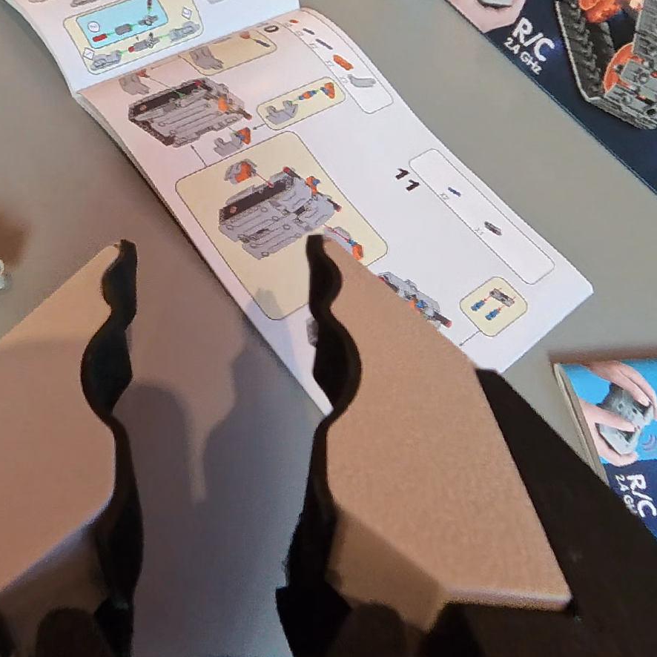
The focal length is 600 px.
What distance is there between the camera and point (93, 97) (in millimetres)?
219

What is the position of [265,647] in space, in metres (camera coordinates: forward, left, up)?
(0.166, 0.019, -0.086)

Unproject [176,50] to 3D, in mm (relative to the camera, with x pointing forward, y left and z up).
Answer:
(248, 67, 122)

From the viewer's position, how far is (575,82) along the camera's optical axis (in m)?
0.293

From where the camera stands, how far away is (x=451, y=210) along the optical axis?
0.835ft

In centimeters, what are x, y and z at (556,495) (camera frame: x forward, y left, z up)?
(8.0, -2.7, -2.0)

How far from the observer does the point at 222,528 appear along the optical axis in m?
0.175

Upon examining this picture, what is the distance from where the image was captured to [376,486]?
78 millimetres

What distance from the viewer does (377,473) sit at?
8.0 centimetres

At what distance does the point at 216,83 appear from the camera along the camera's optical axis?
0.238 m

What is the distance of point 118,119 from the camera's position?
21.5 centimetres

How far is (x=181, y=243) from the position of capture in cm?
21.1
